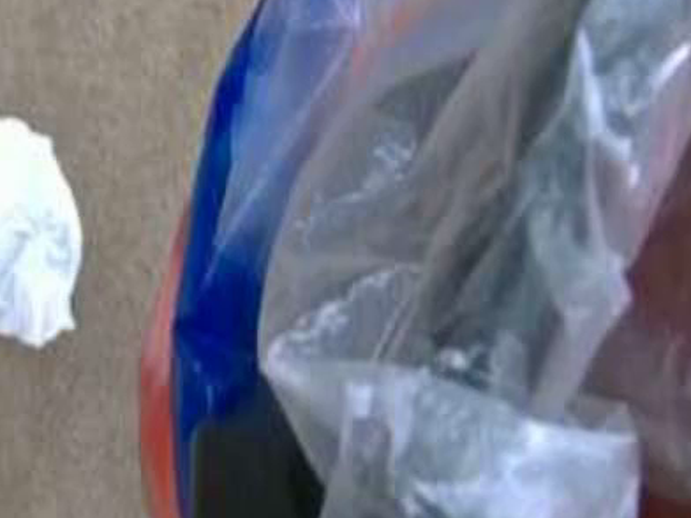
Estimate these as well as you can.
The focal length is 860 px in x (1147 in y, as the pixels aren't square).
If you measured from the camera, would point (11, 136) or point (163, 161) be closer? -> point (11, 136)
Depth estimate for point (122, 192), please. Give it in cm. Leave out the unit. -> 46.7
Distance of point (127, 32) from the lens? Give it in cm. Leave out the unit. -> 47.6
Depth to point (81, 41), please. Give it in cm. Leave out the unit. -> 46.2
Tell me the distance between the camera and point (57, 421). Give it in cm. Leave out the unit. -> 43.5
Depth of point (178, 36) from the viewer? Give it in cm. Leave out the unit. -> 49.3
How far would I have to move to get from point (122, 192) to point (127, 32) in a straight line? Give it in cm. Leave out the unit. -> 6.7
